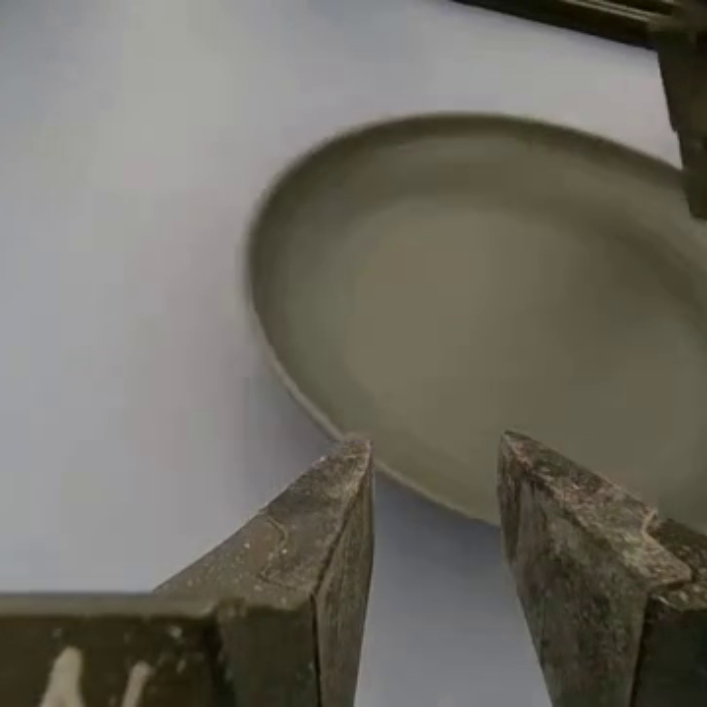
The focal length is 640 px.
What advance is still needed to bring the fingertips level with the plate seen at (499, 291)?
154 mm

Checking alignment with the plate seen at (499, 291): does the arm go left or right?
right

